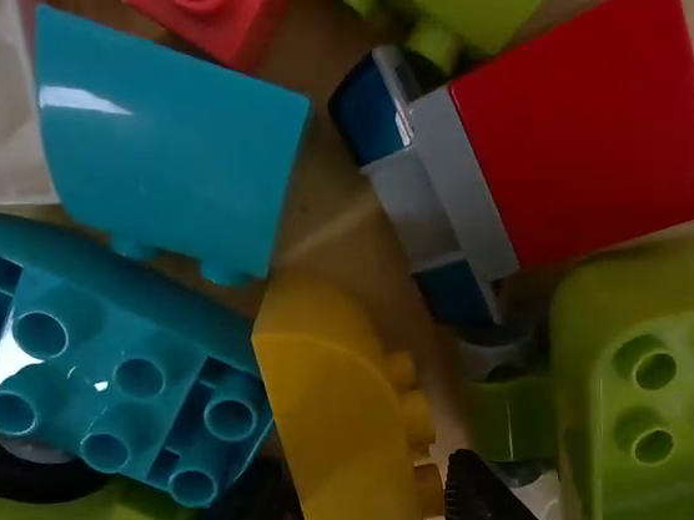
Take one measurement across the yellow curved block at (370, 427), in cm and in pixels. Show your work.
Physical size ≈ 2.5 cm
Opposite edges: (284, 453), (429, 410)
Apparent size = sqrt((429 - 284)^2 + (453 - 410)^2) = 151 px
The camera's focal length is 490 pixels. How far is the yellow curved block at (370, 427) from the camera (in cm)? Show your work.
Depth = focal length * physical size / apparent size = 490 * 2.5 / 151 = 8.1 cm
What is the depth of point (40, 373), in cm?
8.1
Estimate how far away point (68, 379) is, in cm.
8.2
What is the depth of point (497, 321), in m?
0.088
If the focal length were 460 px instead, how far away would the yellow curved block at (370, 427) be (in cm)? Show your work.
Depth = focal length * physical size / apparent size = 460 * 2.5 / 151 = 7.6 cm
